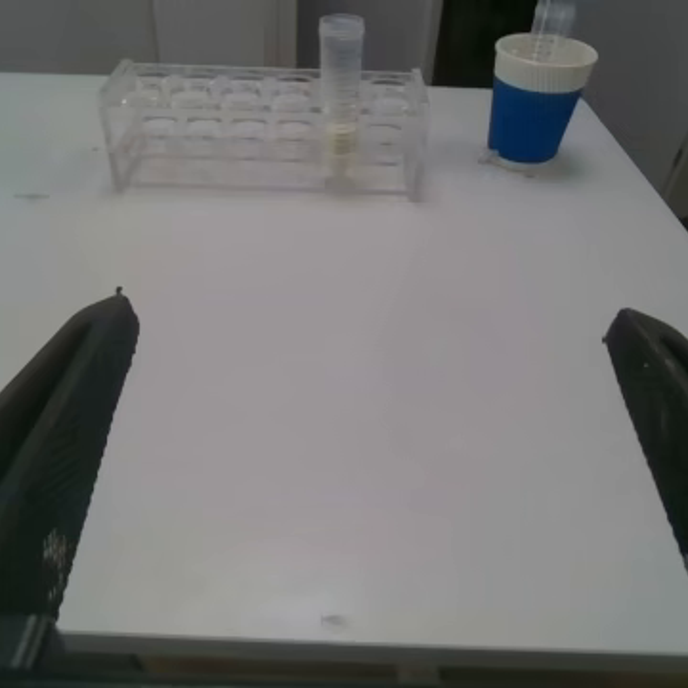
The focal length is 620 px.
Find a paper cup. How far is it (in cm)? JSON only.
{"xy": [539, 86], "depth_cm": 47.2}
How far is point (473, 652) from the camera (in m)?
0.233
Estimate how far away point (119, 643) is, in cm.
23.5
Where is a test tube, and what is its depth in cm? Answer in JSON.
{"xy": [339, 41], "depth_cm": 42.7}
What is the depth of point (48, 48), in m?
1.330
